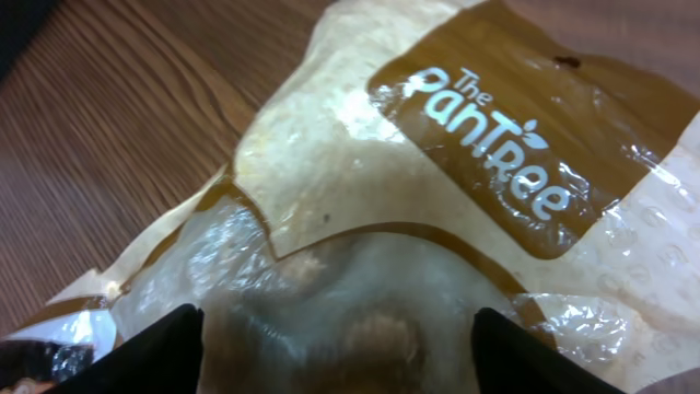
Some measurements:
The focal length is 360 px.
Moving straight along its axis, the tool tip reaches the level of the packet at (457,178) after twenty-one millimetres.
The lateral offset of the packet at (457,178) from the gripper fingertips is thirty-one millimetres to the right.
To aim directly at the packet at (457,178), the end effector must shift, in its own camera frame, up.
